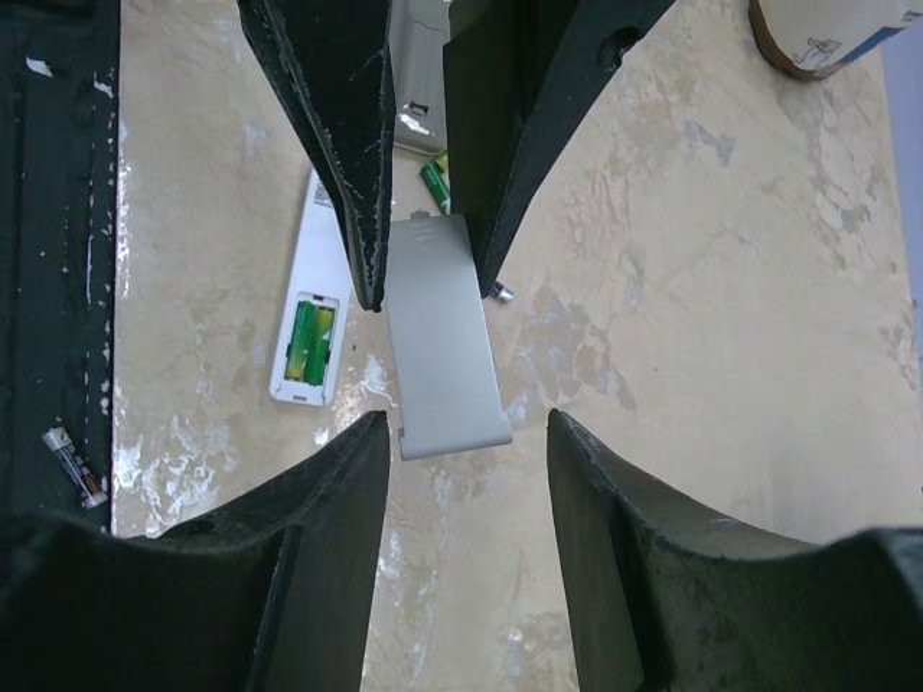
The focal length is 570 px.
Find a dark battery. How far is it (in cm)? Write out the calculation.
Pixel: (55, 438)
Opposite edges: (52, 430), (98, 505)
Size in pixels = sqrt((98 - 52)^2 + (505 - 430)^2) = 88 px
Physical size ≈ 4.3 cm
Depth = focal length * physical size / size in pixels = 570 * 4.3 / 88 = 27.9 cm
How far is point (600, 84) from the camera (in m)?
0.108
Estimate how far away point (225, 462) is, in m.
0.313
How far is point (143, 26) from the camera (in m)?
0.319
